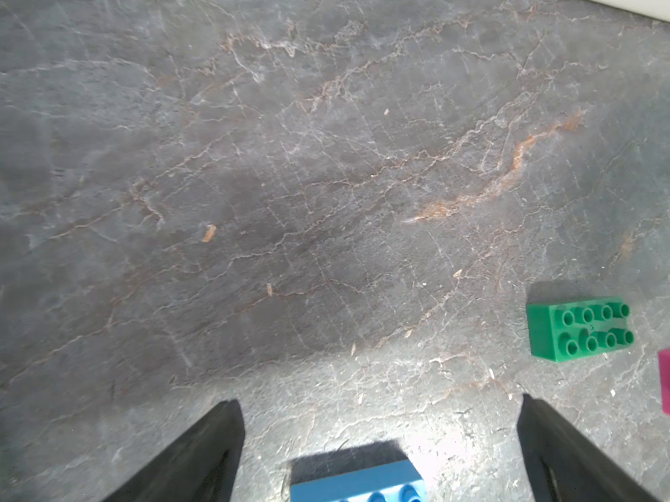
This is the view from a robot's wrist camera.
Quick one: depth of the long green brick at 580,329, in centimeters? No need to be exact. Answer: 18
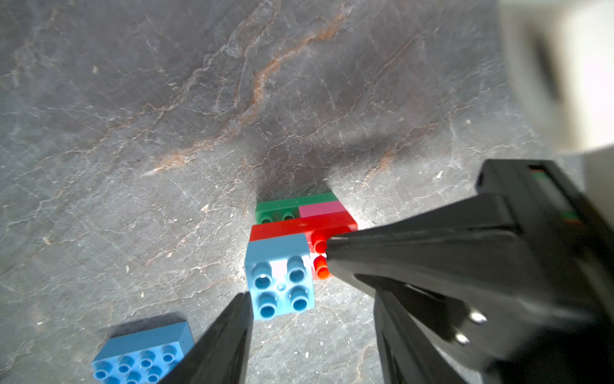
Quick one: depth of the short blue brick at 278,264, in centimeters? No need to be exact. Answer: 10
